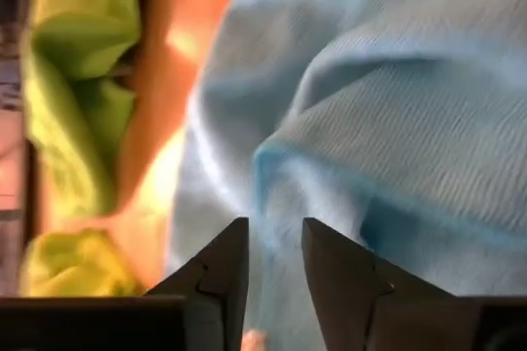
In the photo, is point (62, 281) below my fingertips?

Yes.

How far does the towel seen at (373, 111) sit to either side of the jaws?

3.8 centimetres to the right, approximately.

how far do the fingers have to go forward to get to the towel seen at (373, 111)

That'd be 3.1 centimetres.

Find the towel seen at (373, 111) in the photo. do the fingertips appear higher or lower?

The fingertips are lower in the photo.

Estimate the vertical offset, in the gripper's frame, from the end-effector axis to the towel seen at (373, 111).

You'd move 3.8 centimetres up.

